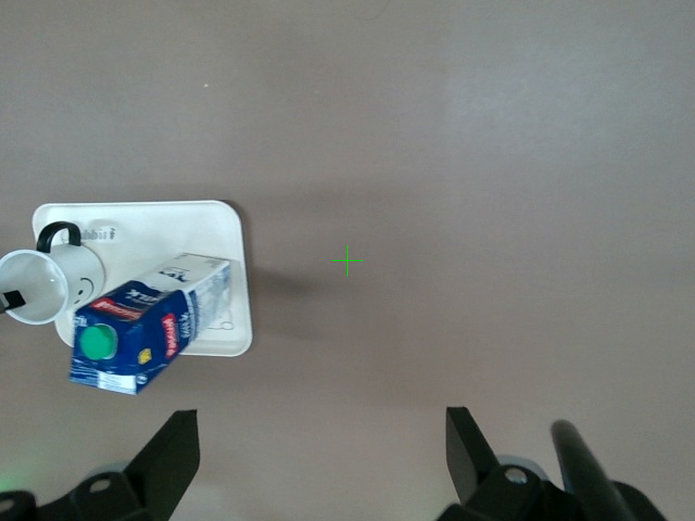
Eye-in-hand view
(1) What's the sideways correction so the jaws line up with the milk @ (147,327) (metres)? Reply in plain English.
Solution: Compared with the fingertips, the milk @ (147,327) sits off to the side by 0.180m to the left.
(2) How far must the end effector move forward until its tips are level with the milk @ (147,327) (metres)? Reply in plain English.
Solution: The approach-axis offset between the TCP and the milk @ (147,327) is 0.233m.
